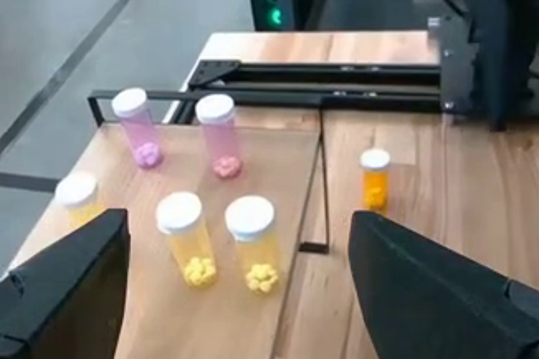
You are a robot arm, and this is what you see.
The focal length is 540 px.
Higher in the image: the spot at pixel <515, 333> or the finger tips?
The finger tips

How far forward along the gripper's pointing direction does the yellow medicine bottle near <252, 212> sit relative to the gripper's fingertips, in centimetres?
16.3 cm

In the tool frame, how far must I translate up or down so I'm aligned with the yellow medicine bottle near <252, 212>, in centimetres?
7.9 cm down

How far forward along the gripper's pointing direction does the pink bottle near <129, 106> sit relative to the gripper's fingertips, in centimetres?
28.6 cm

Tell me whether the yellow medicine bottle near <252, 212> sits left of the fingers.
No

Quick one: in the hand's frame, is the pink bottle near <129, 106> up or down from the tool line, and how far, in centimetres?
5.5 cm down

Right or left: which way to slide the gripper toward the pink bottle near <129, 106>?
Left

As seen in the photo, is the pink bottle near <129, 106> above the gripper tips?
Yes

